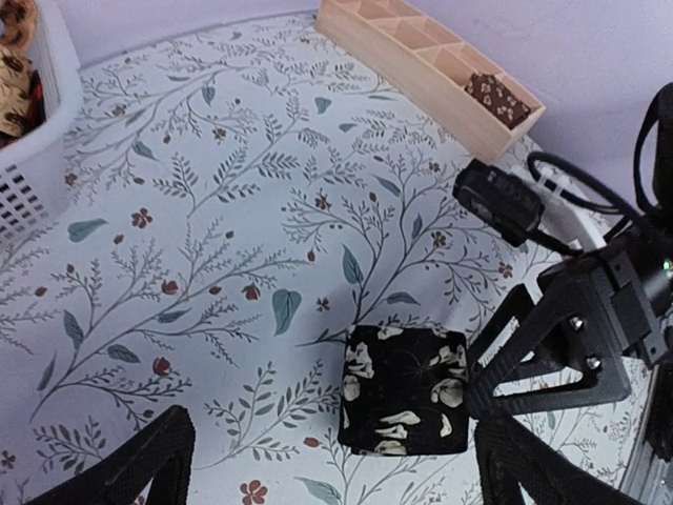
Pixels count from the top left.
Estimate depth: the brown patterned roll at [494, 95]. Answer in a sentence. The estimated depth of the brown patterned roll at [494, 95] from the camera is 13.6 inches.
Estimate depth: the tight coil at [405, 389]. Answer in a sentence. The estimated depth of the tight coil at [405, 389] from the camera is 6.6 inches.
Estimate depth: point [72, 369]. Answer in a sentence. The estimated depth of point [72, 369] from the camera is 6.8 inches.
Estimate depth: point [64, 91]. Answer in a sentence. The estimated depth of point [64, 91] from the camera is 5.8 inches.
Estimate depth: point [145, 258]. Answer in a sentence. The estimated depth of point [145, 258] from the camera is 8.9 inches.
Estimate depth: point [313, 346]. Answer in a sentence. The estimated depth of point [313, 346] from the camera is 9.0 inches.
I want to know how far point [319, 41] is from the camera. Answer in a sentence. The scene depth at point [319, 41] is 16.9 inches.
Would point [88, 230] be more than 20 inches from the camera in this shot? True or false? false
